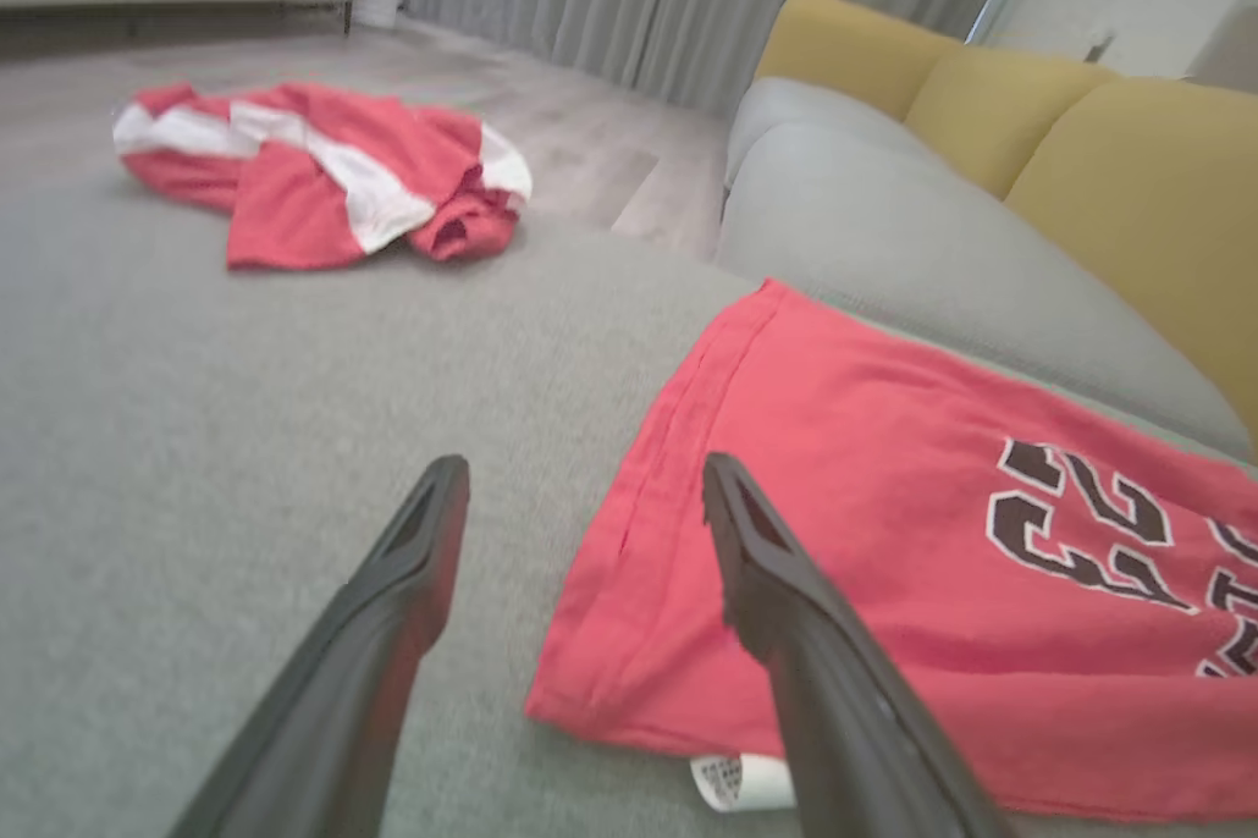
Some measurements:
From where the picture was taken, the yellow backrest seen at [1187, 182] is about 86.6 cm away.
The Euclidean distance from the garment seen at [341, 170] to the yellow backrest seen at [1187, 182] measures 121.5 cm.
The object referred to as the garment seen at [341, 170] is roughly 21.5 cm long.
